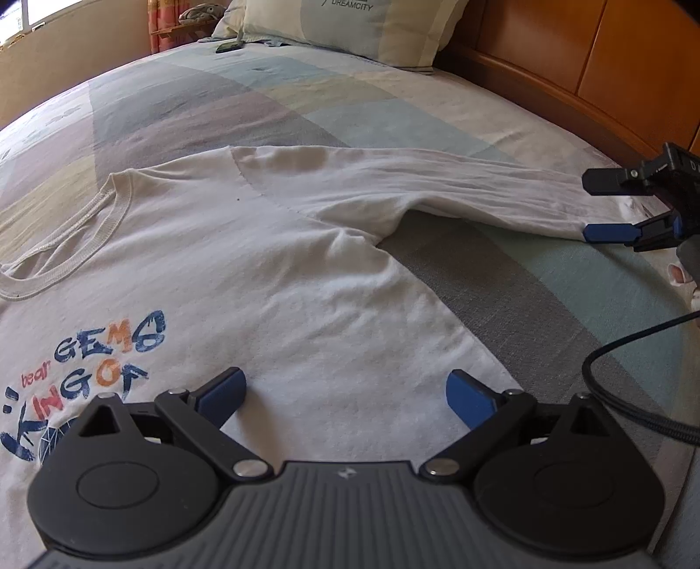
the pastel patchwork sheet at [306, 109] depth value - 35.2 centimeters
front-most of the white long-sleeved shirt at [280, 280], the pillow at [350, 22] - the white long-sleeved shirt
measured distance the pillow at [350, 22] to the pastel patchwork sheet at [306, 109] - 39.5 centimeters
camera distance the spot at [295, 252] minus the spot at [187, 313] - 2.8 centimeters
est. distance the spot at [584, 311] to the white long-sleeved shirt at [280, 280] - 21.7 centimeters
farther from camera (the spot at [204, 215] vs the spot at [299, 513]) - the spot at [204, 215]
camera proximity the spot at [584, 311] vs the spot at [118, 441] - the spot at [118, 441]
the spot at [457, 548] camera depth - 3.8 centimeters
